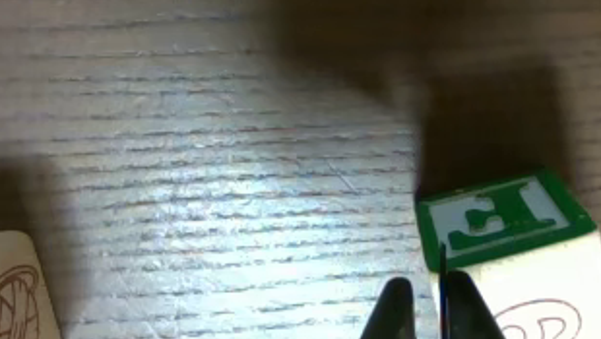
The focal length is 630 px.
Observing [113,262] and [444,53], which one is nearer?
[444,53]

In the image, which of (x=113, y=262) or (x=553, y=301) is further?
(x=113, y=262)

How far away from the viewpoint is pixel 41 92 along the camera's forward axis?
127mm

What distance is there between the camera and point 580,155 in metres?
0.124

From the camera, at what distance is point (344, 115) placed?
0.124m

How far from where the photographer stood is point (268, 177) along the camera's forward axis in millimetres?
130

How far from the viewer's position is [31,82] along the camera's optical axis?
0.416ft

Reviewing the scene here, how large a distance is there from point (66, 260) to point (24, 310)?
0.012 m

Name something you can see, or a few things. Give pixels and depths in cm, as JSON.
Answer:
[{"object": "green-topped cube", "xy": [516, 279], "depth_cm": 10.2}]

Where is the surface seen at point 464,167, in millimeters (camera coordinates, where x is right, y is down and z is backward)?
(34, 0, -127)

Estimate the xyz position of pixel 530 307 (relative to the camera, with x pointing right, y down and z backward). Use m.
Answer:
(0.039, 0.023, -0.104)

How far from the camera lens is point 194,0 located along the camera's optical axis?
11.9cm

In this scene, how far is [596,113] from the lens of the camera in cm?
12.0

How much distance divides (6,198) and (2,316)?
0.075 feet

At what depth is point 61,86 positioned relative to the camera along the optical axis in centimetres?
12.7

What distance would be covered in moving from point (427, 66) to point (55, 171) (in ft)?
0.247

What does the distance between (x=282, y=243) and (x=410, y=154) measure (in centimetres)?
3.3
